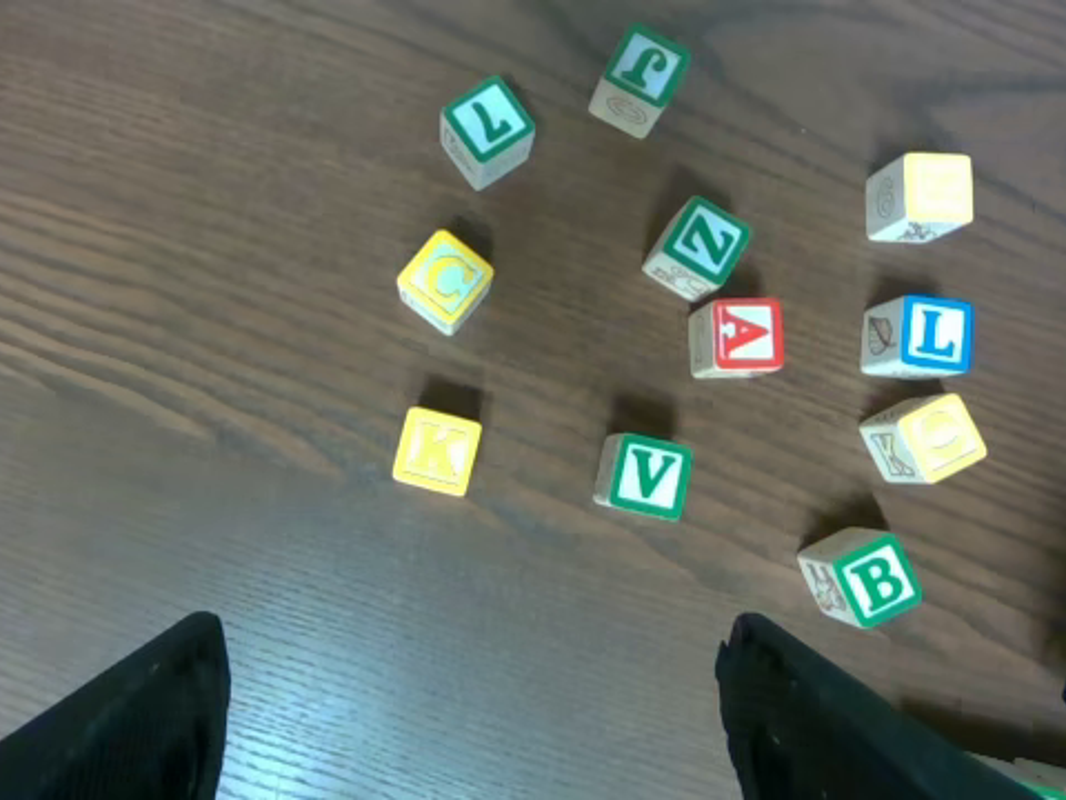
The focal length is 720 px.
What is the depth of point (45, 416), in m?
0.31
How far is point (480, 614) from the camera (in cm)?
31.3
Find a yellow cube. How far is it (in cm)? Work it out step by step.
Location: (924, 445)
Opposite edges: (904, 403), (942, 479)
Apparent span = sqrt((942 - 904)^2 + (479 - 403)^2) = 85 px
True span: about 3.4 cm
Distance from the camera = focal length * true span / apparent span = 720 * 3.4 / 85 = 28.8 cm
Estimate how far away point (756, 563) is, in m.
0.32
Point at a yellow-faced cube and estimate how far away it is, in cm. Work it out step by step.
Location: (447, 276)
Opposite edges: (420, 313), (472, 249)
Apparent span = sqrt((472 - 420)^2 + (313 - 249)^2) = 82 px
True span: about 3.4 cm
Distance from the camera = focal length * true span / apparent span = 720 * 3.4 / 82 = 29.9 cm
